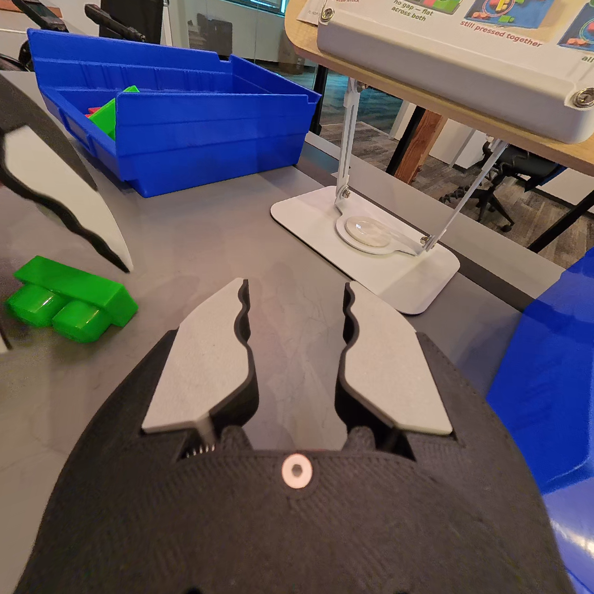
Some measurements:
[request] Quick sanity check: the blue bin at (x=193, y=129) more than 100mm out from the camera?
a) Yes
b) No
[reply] a
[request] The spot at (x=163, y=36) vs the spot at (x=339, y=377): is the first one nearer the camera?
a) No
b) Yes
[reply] a
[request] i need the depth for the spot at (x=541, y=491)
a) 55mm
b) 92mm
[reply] b
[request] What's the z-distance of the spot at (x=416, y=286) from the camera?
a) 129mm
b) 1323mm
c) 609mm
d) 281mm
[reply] d
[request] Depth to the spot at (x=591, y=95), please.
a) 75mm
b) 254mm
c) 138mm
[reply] c
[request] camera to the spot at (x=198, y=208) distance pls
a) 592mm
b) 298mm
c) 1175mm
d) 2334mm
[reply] b
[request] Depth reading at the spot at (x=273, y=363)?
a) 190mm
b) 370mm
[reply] a
